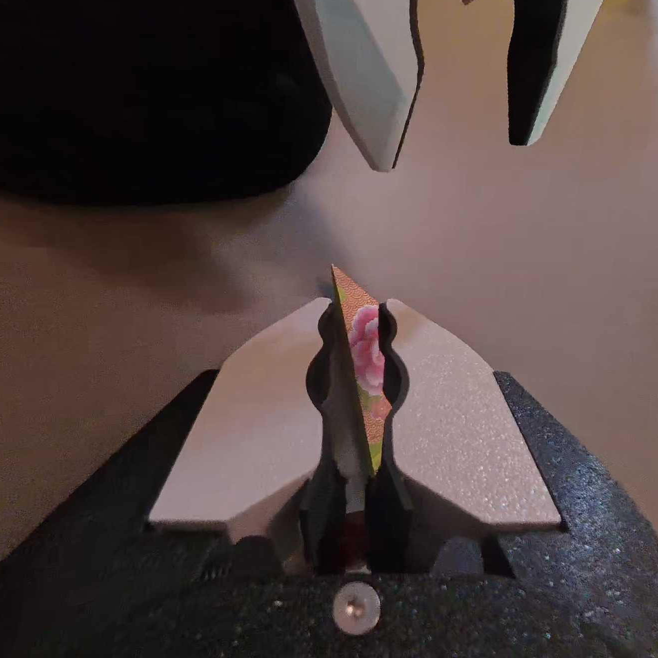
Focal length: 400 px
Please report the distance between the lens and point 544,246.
20.4 cm
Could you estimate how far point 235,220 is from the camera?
14.2 cm
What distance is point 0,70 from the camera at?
10.5 cm
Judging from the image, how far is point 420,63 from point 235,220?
7.9 cm
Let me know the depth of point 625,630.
4.8 cm
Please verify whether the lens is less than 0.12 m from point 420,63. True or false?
true
